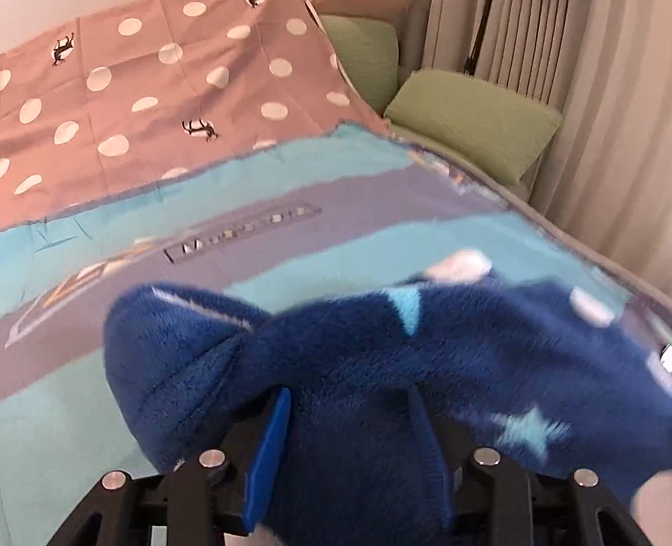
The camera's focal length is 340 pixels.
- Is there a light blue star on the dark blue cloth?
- Yes, there is a light blue star on it.
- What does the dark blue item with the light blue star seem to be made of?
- Soft, fuzzy fabric
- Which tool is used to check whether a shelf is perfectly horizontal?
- A spirit level
- At what distance from the camera does the pink dotted sheet located at [122, 111] appear?
- about 62.0 cm
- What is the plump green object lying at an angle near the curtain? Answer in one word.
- Cushion
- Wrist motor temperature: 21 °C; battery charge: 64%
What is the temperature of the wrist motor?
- The wrist motor is at 21 °C.
